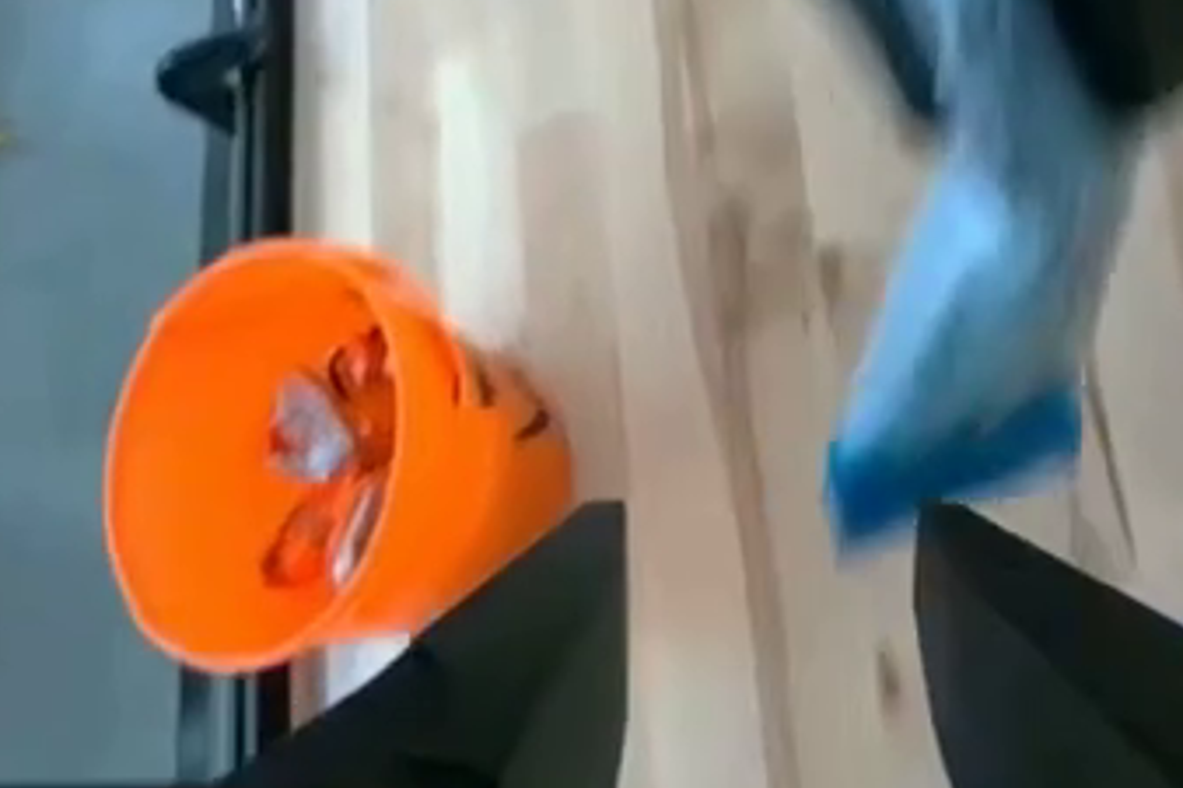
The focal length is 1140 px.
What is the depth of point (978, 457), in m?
0.11
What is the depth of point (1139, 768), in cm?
6.5
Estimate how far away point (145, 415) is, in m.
0.42
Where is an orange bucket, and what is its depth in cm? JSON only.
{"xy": [253, 583], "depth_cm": 42.4}
